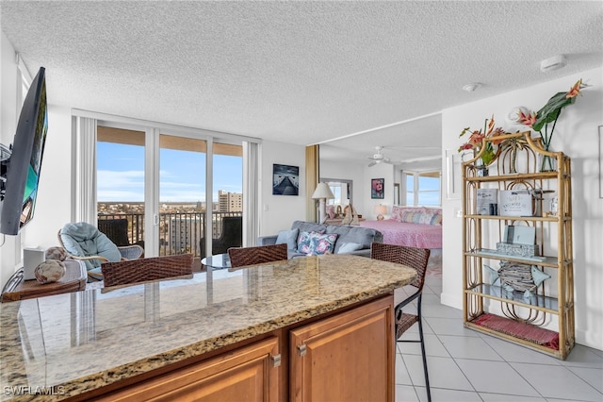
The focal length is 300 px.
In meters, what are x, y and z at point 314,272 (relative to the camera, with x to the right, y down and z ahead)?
(0.06, 0.32, 1.35)

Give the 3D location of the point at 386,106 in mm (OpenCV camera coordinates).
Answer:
(960, -1066, 3338)

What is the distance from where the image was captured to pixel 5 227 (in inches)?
49.5

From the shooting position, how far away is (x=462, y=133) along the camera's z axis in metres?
3.01

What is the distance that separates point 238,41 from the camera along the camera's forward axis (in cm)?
198

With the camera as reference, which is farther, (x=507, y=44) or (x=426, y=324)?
(x=426, y=324)

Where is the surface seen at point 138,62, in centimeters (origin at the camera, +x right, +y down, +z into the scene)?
(-126, -107, 229)

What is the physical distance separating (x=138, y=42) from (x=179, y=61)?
315 mm

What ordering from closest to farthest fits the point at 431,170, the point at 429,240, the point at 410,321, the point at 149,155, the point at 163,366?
1. the point at 163,366
2. the point at 410,321
3. the point at 149,155
4. the point at 429,240
5. the point at 431,170

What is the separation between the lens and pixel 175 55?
2.18m

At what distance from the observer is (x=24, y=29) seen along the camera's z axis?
73.0 inches

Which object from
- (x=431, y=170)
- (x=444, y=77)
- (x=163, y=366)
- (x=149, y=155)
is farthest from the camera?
(x=431, y=170)

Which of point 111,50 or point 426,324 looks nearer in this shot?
point 111,50

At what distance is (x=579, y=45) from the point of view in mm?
2057

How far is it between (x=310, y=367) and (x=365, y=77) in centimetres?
234

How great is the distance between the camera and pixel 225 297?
0.99m

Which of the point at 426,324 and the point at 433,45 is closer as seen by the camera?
the point at 433,45

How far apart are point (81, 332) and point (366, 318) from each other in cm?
88

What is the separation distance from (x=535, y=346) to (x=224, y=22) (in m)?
3.32

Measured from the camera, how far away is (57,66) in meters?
2.36

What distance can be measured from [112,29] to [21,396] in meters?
2.08

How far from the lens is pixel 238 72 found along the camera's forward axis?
2.46m

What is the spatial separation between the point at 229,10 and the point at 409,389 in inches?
101
